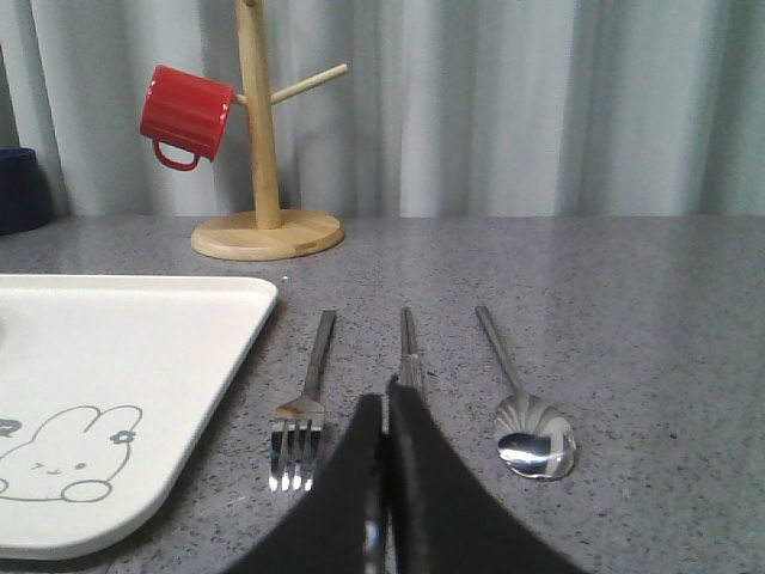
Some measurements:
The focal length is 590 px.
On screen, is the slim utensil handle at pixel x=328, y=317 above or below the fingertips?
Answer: The slim utensil handle at pixel x=328, y=317 appears above the fingertips in the image.
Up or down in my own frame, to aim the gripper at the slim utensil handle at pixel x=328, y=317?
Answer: You'd move down.
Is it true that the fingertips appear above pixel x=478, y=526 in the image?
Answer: Yes.
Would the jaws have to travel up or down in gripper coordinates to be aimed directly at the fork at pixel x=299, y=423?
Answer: To aim directly at the fork at pixel x=299, y=423, the end effector must shift, in its own frame, down.
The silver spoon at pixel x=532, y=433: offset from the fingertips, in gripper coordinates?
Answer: It's 6.8 cm right, 9.6 cm down and 13.4 cm forward in the gripper's frame.
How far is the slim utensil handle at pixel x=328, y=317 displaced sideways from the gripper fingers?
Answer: It comes to 4.1 cm left.
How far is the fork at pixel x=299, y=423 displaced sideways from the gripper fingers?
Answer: It comes to 4.0 cm left.
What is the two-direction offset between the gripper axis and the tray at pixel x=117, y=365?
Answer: The sideways and vertical offset from the gripper's axis to the tray at pixel x=117, y=365 is 16.0 cm left and 10.4 cm down.
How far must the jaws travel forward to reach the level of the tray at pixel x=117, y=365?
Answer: I'd say 21.3 cm.
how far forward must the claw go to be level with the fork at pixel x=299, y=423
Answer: About 13.0 cm along the axis.
